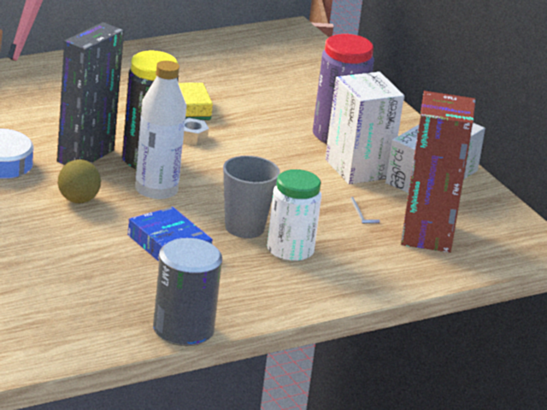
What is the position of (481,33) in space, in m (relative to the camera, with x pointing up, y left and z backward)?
(0.252, -0.306, -3.248)

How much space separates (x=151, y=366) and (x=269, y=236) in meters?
0.300

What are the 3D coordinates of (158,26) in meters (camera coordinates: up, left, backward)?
(0.270, 0.173, -3.331)

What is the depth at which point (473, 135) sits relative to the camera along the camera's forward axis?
3.021 meters

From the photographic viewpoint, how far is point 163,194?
9.556 ft

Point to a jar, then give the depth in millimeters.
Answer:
(294, 215), 2771 millimeters

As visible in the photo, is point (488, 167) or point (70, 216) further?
point (488, 167)

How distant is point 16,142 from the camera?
293.5 cm

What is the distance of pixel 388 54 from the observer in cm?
348.5

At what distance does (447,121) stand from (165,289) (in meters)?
0.445

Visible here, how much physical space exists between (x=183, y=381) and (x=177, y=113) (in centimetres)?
95.4

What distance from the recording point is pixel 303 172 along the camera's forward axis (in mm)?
2794

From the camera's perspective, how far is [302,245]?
9.171 ft

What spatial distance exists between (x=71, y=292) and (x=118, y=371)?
0.544ft

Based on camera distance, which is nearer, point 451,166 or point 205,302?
point 205,302

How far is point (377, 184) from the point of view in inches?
118.59

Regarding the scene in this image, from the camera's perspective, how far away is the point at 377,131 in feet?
9.766

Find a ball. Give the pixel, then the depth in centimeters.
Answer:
(79, 181), 284.6 centimeters

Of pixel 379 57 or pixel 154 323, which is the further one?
pixel 379 57
